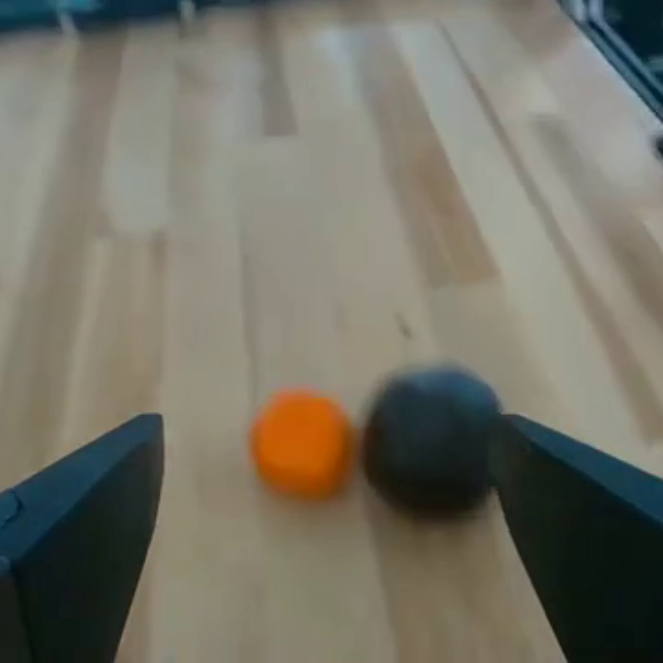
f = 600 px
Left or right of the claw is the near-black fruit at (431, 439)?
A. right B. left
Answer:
A
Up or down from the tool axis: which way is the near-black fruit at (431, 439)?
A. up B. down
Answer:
B
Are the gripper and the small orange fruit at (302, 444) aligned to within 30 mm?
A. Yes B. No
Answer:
B
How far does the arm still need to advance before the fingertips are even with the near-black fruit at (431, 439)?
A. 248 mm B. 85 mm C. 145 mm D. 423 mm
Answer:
B
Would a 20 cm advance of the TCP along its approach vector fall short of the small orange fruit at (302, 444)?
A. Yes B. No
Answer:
B
